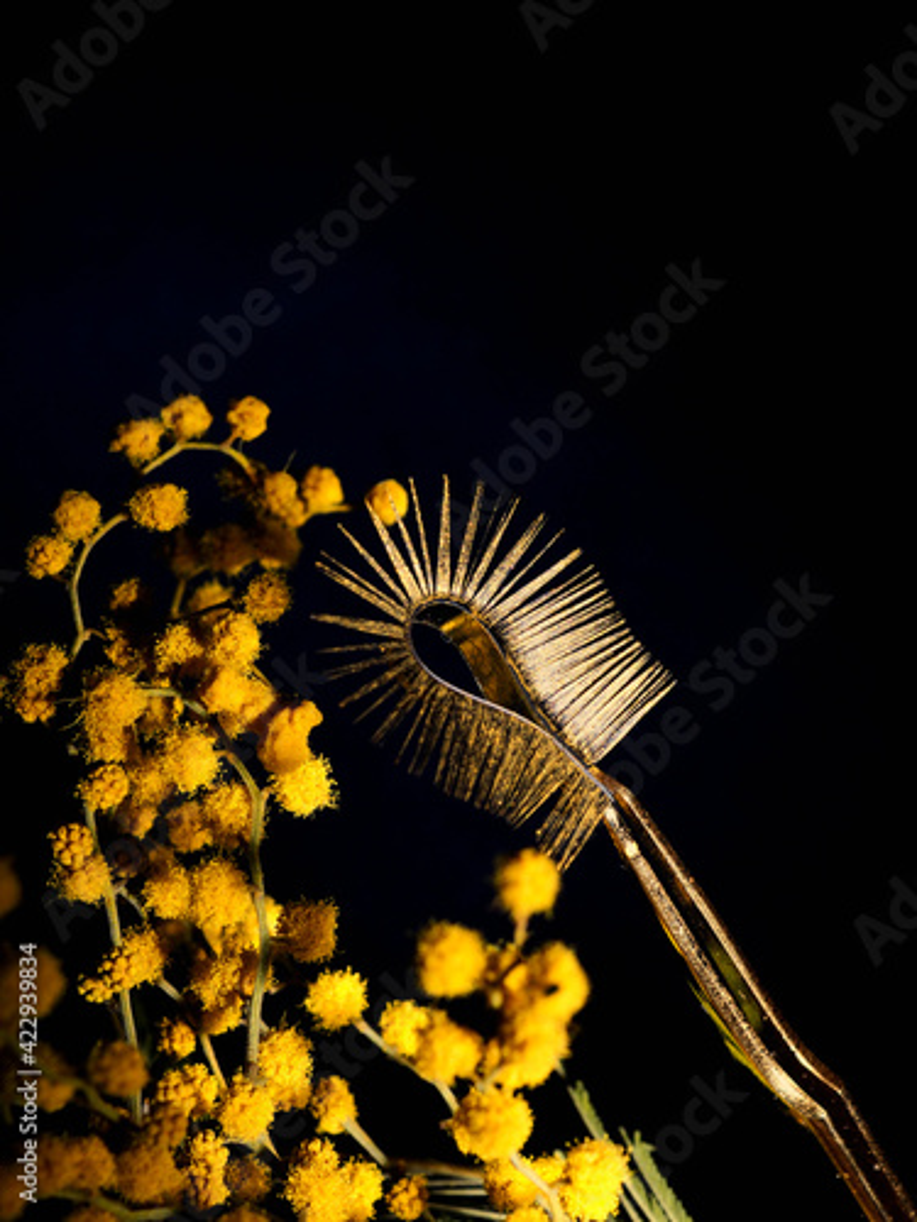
Work out how far the yellow fluffy flower ball at (287, 1066) is from the camera's viewpoint. (Unit: inches)

The depth is 5.3 inches.

Work out how far the green stem at (260, 912) is from the camera's viewpoint. (Unit: inches)

The depth is 5.3 inches.

Work out how far pixel (531, 973) is from the camera's viewpoint. (Unit: inches)

The depth is 4.9 inches.

Work out how far pixel (390, 428) is from the camera's viewpoint. (Unit: inches)

The depth is 6.9 inches.

Work out how far pixel (218, 709) is from the camera's viewpoint. (Unit: inches)

The depth is 5.4 inches.

Work out how far pixel (262, 84) is from the camera's viewpoint. (Unit: inches)

The depth is 6.7 inches.

distance from the yellow fluffy flower ball at (287, 1066) to the green stem at (260, 912), in inches?

I'd say 0.7 inches.

